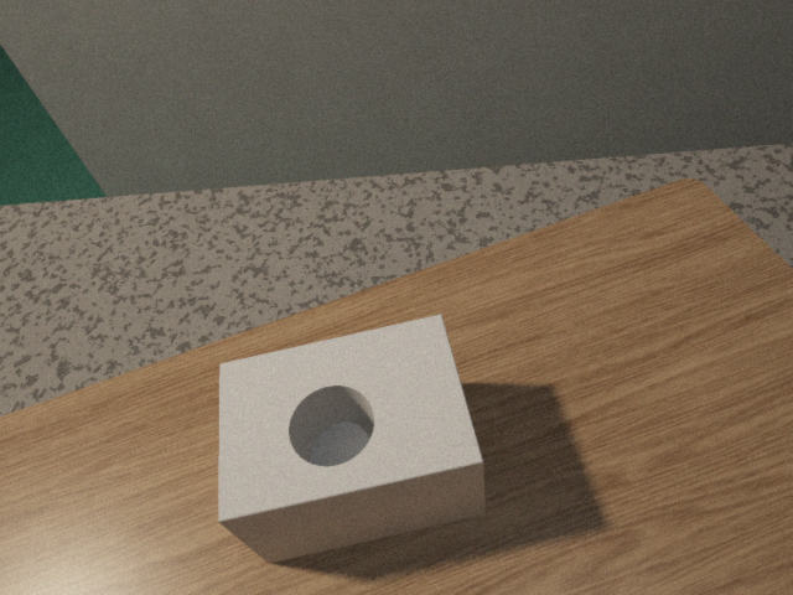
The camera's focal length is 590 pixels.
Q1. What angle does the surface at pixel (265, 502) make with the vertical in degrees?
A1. 89

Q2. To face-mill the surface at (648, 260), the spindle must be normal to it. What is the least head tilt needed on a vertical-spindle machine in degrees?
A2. 0

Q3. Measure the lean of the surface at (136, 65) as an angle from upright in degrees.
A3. 0

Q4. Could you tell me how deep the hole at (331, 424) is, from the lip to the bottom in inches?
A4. 1.6

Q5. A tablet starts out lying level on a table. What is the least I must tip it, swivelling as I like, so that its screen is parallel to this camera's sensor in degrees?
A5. 38

